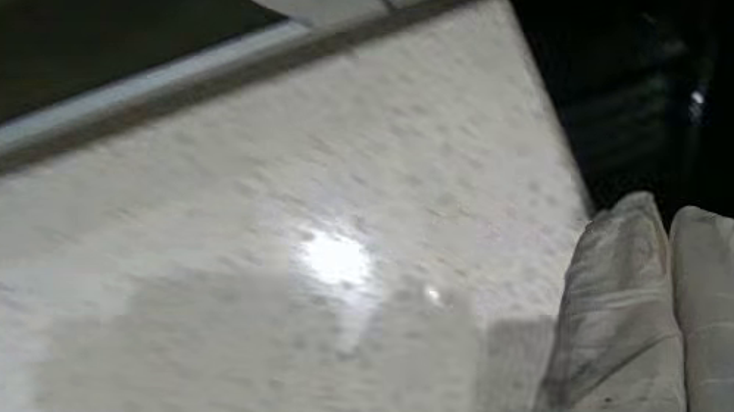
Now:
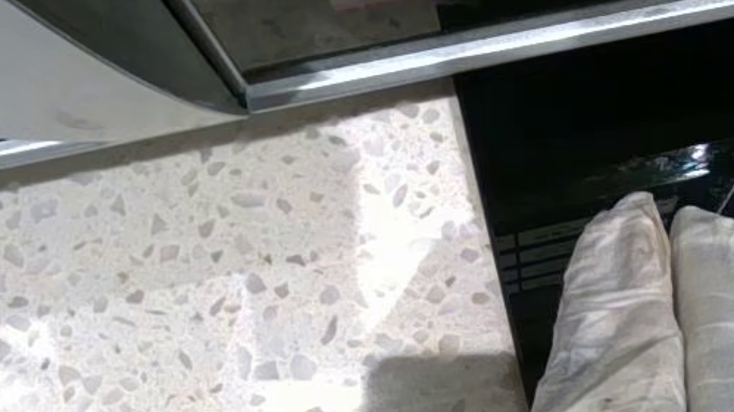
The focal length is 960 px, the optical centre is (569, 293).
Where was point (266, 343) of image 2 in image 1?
[409, 162]
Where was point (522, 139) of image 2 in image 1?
[550, 13]
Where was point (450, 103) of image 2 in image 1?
out of view
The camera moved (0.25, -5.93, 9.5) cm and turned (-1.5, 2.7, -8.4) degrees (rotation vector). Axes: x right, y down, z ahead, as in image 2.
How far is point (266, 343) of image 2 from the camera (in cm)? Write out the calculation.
Match in image 1: (409, 162)
Lens distortion: small
Without the rotation = (409, 162) rotated by (1.5, -2.7, 8.4) degrees = (385, 110)
Disparity in y = 110 - 343 = -233 px
Pixels from centre = 110 - 293 = -183 px
Depth = (focal length * move down - pixels from centre * move ahead) / disparity = (960 * (-5.93) - (-183) * 9.5) / (-233) = (-5692.8 - (-1738.5)) / (-233) = -3954.3 / (-233) = 17.0 cm
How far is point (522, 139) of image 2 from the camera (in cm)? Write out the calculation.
Match in image 1: (550, 13)
Lens distortion: small
Without the rotation = (550, 13) rotated by (1.5, -2.7, 8.4) degrees = (548, -18)
Disparity in y = -18 - 139 = -157 px
Pixels from centre = -18 - 293 = -311 px
Depth = (focal length * move down - pixels from centre * move ahead) / disparity = (960 * (-5.93) - (-311) * 9.5) / (-157) = (-5692.8 - (-2954.5)) / (-157) = -2738.3 / (-157) = 17.4 cm
